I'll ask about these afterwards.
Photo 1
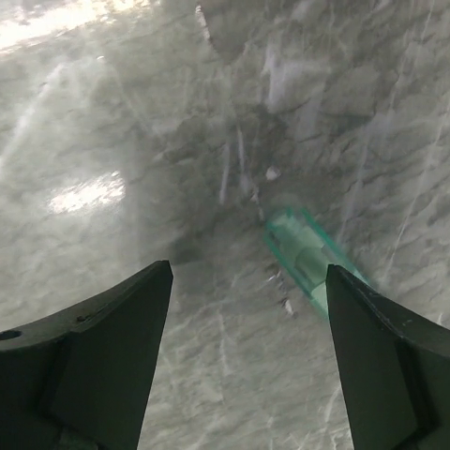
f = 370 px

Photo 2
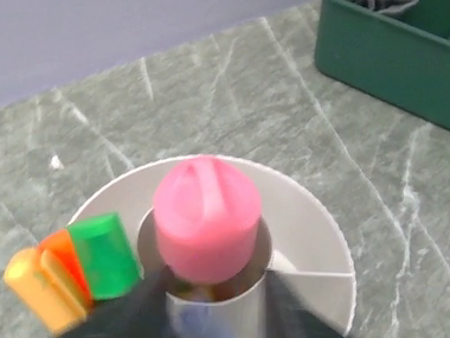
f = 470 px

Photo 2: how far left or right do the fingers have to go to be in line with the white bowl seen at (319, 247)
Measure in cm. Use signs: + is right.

5.1

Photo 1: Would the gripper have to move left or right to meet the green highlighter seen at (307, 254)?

right

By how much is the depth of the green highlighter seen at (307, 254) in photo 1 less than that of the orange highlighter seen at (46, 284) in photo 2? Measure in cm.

3.6

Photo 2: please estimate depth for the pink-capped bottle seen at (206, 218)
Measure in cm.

16.9

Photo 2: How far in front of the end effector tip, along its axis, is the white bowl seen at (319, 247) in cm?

7.1

